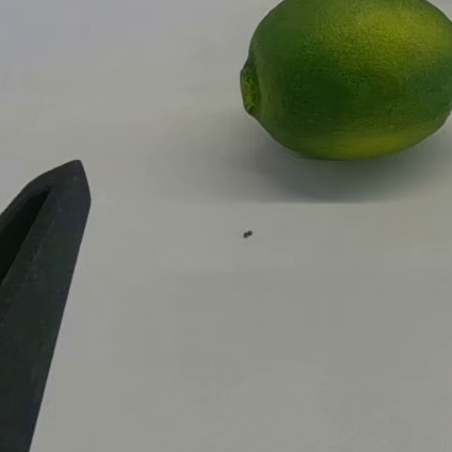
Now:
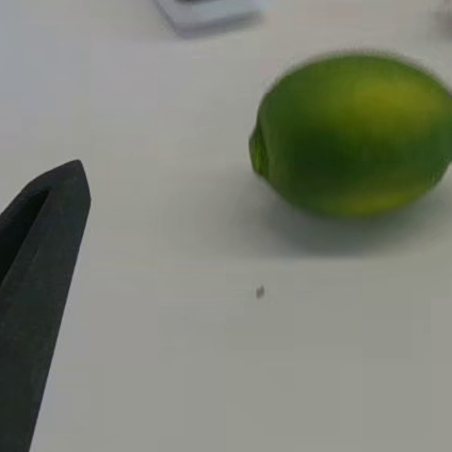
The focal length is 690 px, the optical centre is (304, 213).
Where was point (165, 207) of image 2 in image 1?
[149, 147]
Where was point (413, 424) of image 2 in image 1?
[410, 372]
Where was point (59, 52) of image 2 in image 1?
out of view
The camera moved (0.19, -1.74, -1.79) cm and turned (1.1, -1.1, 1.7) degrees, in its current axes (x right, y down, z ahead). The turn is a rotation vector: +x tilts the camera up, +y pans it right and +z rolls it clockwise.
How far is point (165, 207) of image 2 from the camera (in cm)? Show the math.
In image 1: (149, 147)
Lens distortion: small
Corrected for the turn = (149, 147) rotated by (-1.1, 1.1, -1.7) degrees = (161, 165)
Shift in y = 165 − 207 = -42 px
Pixels from centre = 165 − 213 = -48 px
Depth = (focal length × move down − pixels from centre × move ahead) / shift = (690 × (-1.74) − (-48) × (-1.79)) / (-42) = (-1200.6 − 85.92) / (-42) = -1286.52 / (-42) = 30.6 cm
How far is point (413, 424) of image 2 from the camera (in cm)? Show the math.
In image 1: (410, 372)
Lens distortion: small
Corrected for the turn = (410, 372) rotated by (-1.1, 1.1, -1.7) degrees = (429, 383)
Shift in y = 383 − 424 = -41 px
Pixels from centre = 383 − 213 = 170 px
Depth = (focal length × move down − pixels from centre × move ahead) / shift = (690 × (-1.74) − 170 × (-1.79)) / (-41) = (-1200.6 − (-304.3)) / (-41) = -896.3 / (-41) = 21.9 cm
